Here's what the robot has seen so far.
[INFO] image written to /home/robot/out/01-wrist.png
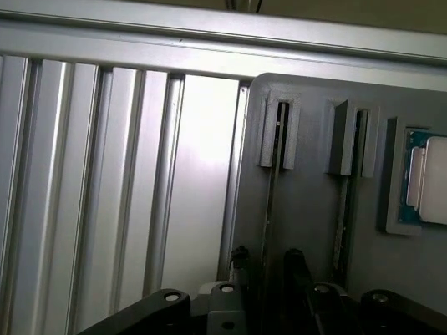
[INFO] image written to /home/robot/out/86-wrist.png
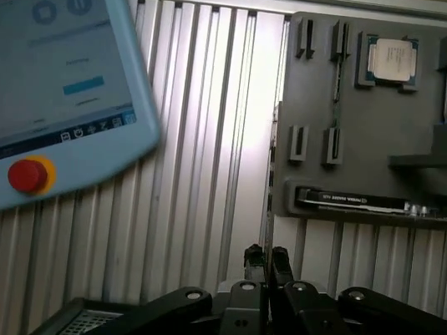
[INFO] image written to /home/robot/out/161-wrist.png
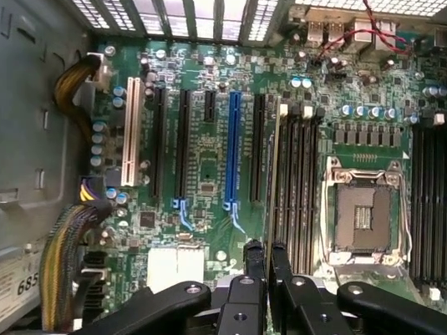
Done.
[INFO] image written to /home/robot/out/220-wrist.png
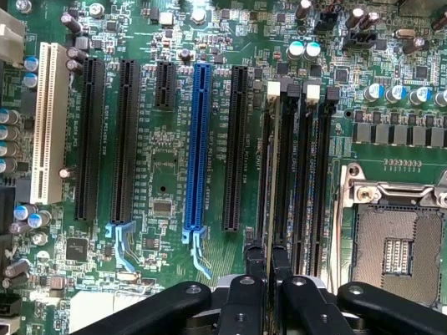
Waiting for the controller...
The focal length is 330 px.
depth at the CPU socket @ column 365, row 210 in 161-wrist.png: 27.9 centimetres
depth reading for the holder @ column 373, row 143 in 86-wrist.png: 33.4 centimetres
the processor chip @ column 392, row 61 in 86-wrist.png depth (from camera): 32.2 centimetres
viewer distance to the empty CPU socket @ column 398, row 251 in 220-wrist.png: 18.1 centimetres
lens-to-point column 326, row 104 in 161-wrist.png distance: 28.1 centimetres
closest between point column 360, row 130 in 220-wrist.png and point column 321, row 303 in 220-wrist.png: point column 321, row 303 in 220-wrist.png
